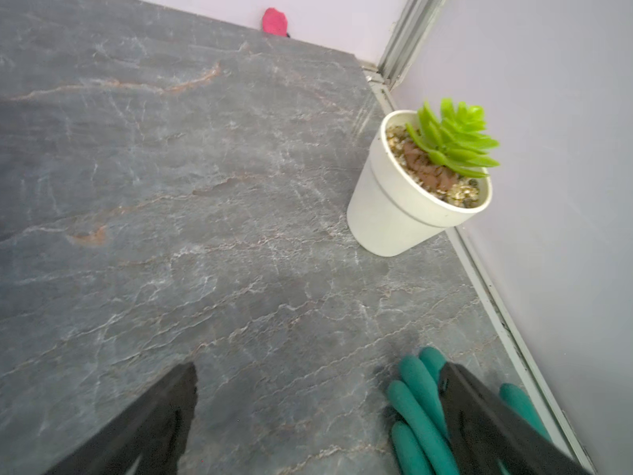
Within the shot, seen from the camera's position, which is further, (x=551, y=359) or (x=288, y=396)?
(x=551, y=359)

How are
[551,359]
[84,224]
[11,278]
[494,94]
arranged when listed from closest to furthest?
[11,278] < [84,224] < [551,359] < [494,94]

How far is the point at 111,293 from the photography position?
15.9cm

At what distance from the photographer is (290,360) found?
0.176 metres

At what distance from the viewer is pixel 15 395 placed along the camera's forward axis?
12.6 centimetres

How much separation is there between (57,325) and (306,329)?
141 millimetres

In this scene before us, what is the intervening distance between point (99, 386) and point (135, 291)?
0.157ft

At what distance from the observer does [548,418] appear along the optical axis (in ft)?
0.745

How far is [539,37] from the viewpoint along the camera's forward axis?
31.1cm

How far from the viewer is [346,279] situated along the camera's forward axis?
22.1 centimetres

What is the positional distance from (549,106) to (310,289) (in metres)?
0.333

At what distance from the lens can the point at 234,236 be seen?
0.205 meters

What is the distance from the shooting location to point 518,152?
12.73 inches

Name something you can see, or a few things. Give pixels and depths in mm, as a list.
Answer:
- green glove [419, 393]: 173 mm
- small succulent pot [395, 205]: 189 mm

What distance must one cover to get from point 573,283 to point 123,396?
14.86 inches

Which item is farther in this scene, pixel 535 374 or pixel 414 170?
pixel 535 374

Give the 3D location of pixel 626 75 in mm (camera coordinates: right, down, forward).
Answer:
(292, -142, 249)

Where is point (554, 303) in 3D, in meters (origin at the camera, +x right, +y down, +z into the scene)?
(0.243, 0.063, 0.274)
